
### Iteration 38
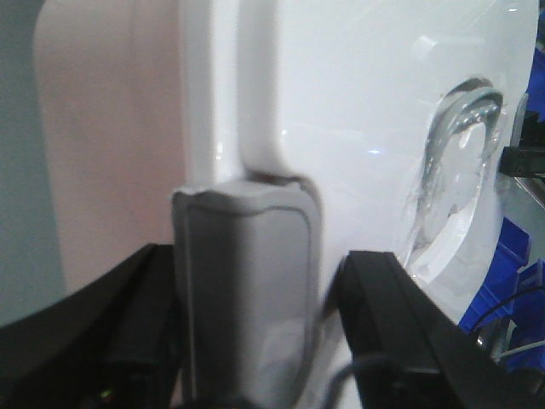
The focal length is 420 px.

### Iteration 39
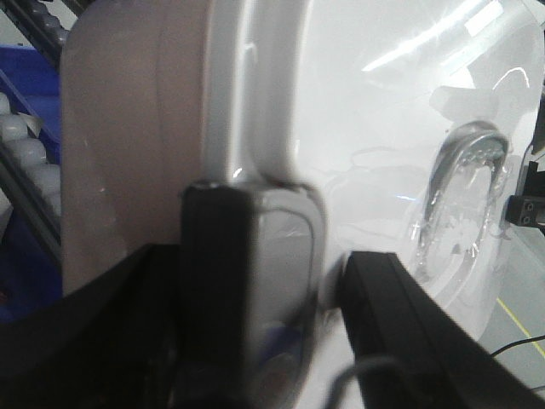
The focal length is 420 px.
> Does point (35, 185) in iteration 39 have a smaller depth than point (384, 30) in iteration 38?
no
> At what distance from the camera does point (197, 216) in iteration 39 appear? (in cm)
9 centimeters
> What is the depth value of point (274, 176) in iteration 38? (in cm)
10 centimeters
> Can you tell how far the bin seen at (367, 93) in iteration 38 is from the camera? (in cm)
12 centimeters
